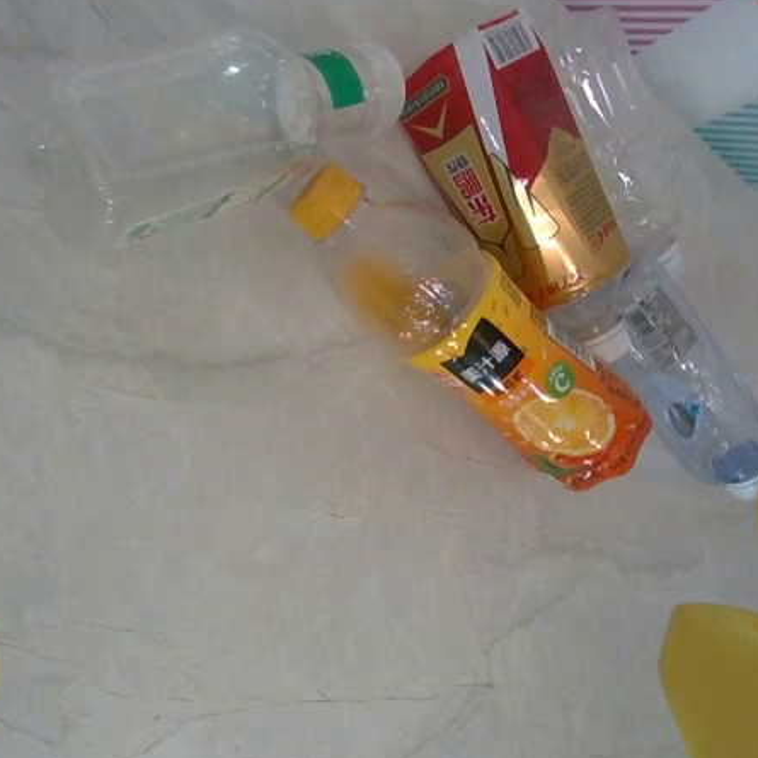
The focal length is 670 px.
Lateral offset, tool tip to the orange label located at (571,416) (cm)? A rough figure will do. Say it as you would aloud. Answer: Twelve centimetres to the right
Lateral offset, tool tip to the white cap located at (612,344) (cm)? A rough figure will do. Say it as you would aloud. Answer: Fifteen centimetres to the right
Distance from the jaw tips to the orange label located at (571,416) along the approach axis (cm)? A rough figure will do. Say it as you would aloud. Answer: Twenty centimetres
